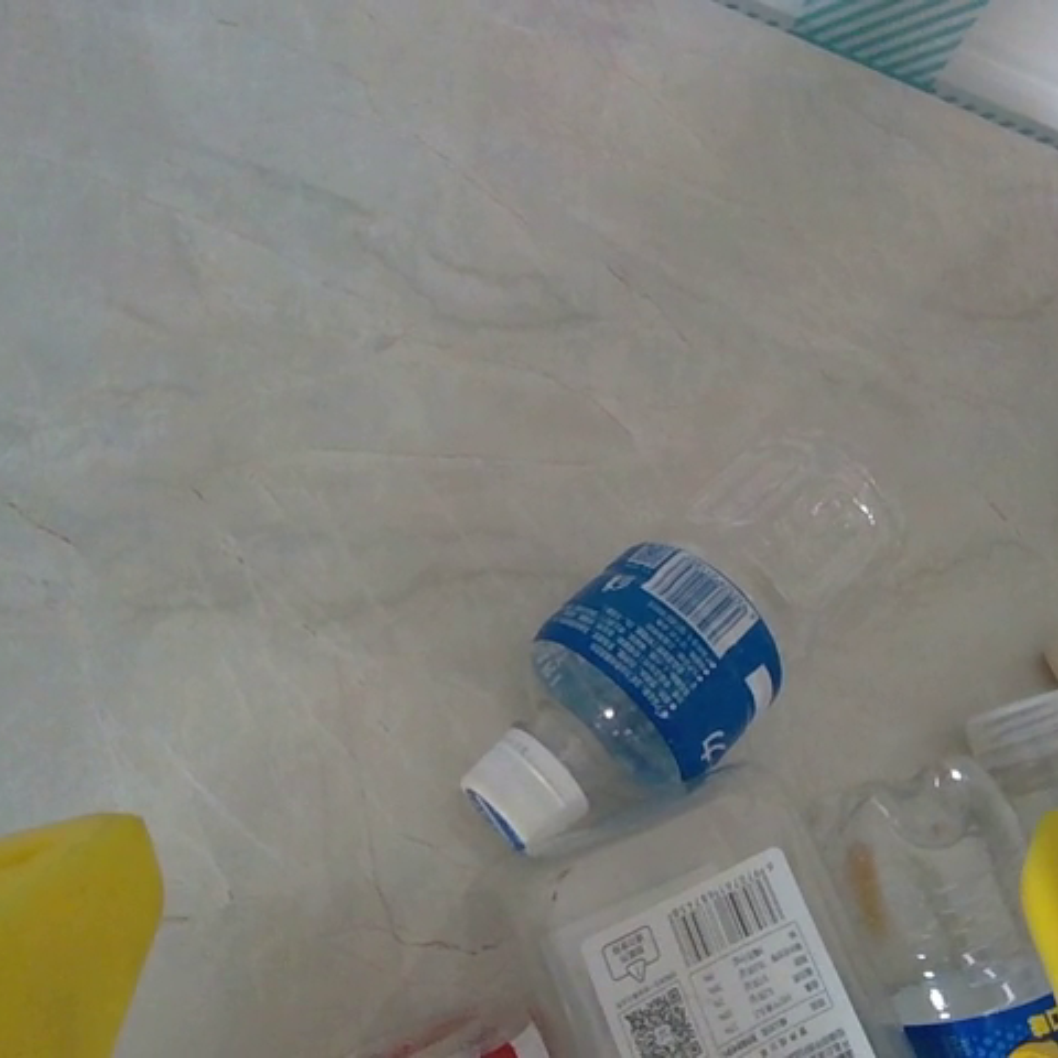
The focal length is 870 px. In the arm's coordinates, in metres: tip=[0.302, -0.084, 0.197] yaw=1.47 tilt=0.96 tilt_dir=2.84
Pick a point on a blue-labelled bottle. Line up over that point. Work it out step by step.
Blue-labelled bottle: pixel (662, 660)
Going straight down, the gripper lands at: (417, 930)
Offset right in the picture ≈ 0.053 m
Offset up in the picture ≈ 0.064 m
Picture right, in the arm's axes = (cos(yaw), sin(yaw)) = (cos(1.47), sin(1.47)) = (0.101, 0.995)
Picture up, in the arm's axes = (-sin(yaw), cos(yaw)) = (-0.995, 0.101)
Move = offset right × picture right + offset up × picture up = 0.053 × (0.101, 0.995) + 0.064 × (-0.995, 0.101) = (-0.058, 0.059) m
Goal = tip + move = (0.302, -0.084) + (-0.058, 0.059) = (0.244, -0.025) m
Distance to move = √((-0.058)² + 0.059²) = 0.083 m
Lined up before moving (within 0.02 m)? 0.083 ≥ 0.02, so no
